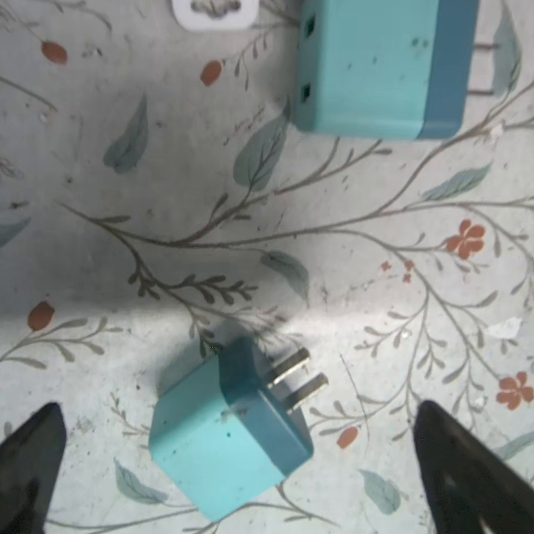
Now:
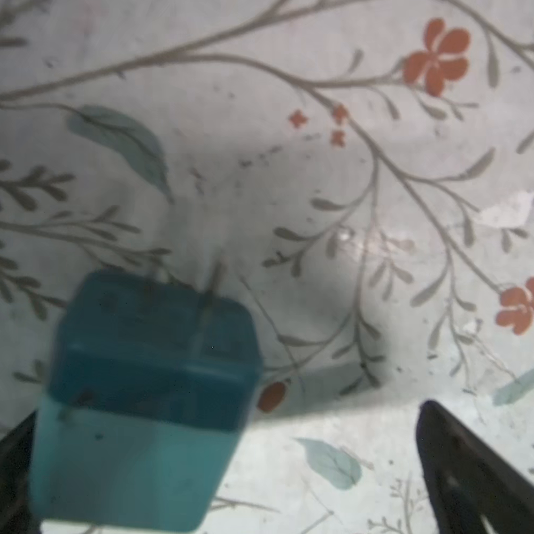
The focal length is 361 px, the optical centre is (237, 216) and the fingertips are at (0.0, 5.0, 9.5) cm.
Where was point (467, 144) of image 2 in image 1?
[481, 287]
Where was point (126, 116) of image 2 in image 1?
[293, 258]
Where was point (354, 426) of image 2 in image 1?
[398, 465]
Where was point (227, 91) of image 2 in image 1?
[349, 248]
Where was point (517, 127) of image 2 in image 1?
[511, 280]
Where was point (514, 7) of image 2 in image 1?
[510, 216]
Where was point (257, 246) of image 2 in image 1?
[353, 337]
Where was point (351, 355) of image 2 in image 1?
[401, 413]
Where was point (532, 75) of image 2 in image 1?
[519, 252]
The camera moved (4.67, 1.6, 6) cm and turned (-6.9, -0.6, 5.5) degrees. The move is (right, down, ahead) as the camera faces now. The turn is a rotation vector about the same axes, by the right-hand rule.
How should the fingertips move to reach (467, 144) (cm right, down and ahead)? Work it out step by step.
Match in image 1: (481, 287)
Lens distortion: small, but non-square pixels can throw off triangulation
Depth ~ 8.8 cm
Right of the camera = (x - centre x) * depth / focal length = (467 - 237) * 8.8 / 361 = 5.6 cm
Down from the camera = (y - centre y) * depth / focal length = (144 - 216) * 8.8 / 361 = -1.8 cm
Offset = (right, down, depth) - fingertips = (5.6, -1.8, 8.8) - (0.0, 5.0, 9.5) = (5.6, -6.8, -0.7) cm
Is that point where the fingertips would close? no
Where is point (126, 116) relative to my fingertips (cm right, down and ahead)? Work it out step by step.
Match in image 1: (293, 258)
Lens distortion: small
With the camera's turn undone = (293, 258) rotated by (6.9, 0.6, -5.5) degrees = (298, 209)
Shift in x = 298 - 126 = 172 px
Pixels from centre = 298 - 237 = 61 px
Depth = (focal length * move right - pixels from centre * move ahead) / shift = (361 * 4.67 - 61 * 6) / 172 = (1685.87 - 366) / 172 = 1319.87 / 172 = 7.7 cm
Right of the camera = (x - centre x) * depth / focal length = (126 - 237) * 7.7 / 361 = -2.4 cm
Down from the camera = (y - centre y) * depth / focal length = (116 - 216) * 7.7 / 361 = -2.1 cm
Offset = (right, down, depth) - fingertips = (-2.4, -2.1, 7.7) - (0.0, 5.0, 9.5) = (-2.4, -7.1, -1.8) cm
Is that point where the fingertips would close? no
